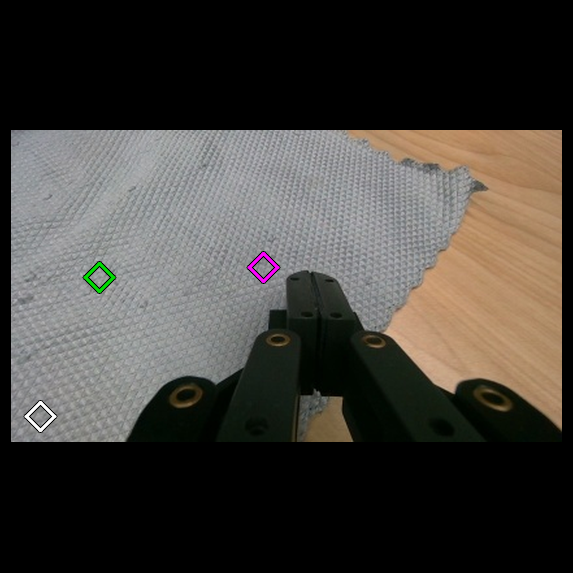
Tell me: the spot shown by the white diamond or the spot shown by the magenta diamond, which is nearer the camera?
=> The spot shown by the white diamond.
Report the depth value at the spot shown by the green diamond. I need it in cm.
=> 12.0 cm.
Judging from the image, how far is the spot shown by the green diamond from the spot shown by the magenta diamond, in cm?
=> 7.1 cm.
